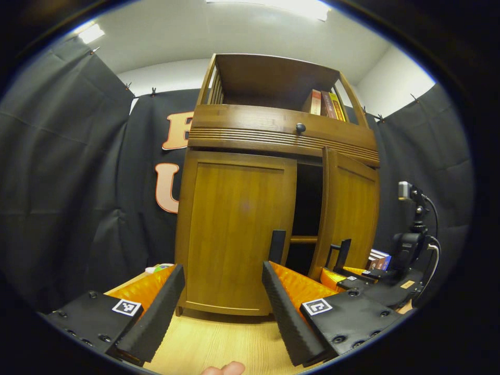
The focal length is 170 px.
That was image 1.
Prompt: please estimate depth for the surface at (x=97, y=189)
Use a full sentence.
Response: The surface at (x=97, y=189) has a depth from the camera of 630 mm.

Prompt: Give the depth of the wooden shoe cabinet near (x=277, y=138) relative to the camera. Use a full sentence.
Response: Looking through the camera, the wooden shoe cabinet near (x=277, y=138) is about 409 mm away.

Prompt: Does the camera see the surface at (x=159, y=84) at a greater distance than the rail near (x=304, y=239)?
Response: Yes.

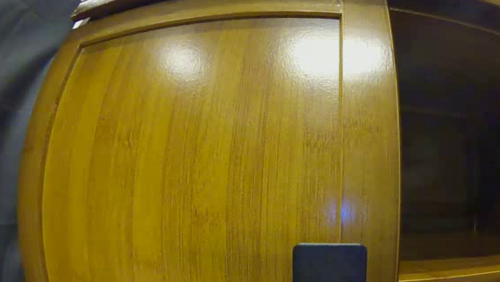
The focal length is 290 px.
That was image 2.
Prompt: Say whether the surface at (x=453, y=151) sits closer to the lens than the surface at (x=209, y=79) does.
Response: No.

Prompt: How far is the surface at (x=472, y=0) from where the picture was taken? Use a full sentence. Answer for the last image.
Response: The distance from the camera to the surface at (x=472, y=0) is 157 mm.

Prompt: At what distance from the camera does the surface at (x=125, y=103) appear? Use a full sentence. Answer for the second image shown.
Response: The distance from the camera to the surface at (x=125, y=103) is 185 mm.

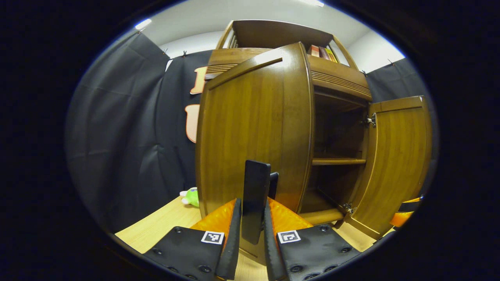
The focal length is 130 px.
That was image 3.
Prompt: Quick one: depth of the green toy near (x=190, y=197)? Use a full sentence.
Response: The green toy near (x=190, y=197) has a depth from the camera of 513 mm.

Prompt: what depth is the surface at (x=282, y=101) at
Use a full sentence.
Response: As far as I can tell, the surface at (x=282, y=101) is 156 mm from the camera.

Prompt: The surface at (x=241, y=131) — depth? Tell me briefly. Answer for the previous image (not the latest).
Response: The surface at (x=241, y=131) sits 167 mm from the camera.

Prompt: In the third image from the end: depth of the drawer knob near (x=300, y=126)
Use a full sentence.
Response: The drawer knob near (x=300, y=126) has a depth from the camera of 397 mm.

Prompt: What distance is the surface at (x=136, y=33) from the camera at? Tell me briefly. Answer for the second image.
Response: The surface at (x=136, y=33) sits 202 mm from the camera.

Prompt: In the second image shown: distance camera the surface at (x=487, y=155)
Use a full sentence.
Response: The surface at (x=487, y=155) has a depth from the camera of 396 mm.

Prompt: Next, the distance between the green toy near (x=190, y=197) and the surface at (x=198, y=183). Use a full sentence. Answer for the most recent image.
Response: The 3D distance between the green toy near (x=190, y=197) and the surface at (x=198, y=183) comes to 292 mm.

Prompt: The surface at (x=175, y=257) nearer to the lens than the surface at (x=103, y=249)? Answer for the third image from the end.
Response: Yes.

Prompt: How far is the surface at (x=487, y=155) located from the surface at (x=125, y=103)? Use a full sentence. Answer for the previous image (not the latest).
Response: The straight-line distance between the surface at (x=487, y=155) and the surface at (x=125, y=103) is 565 mm.

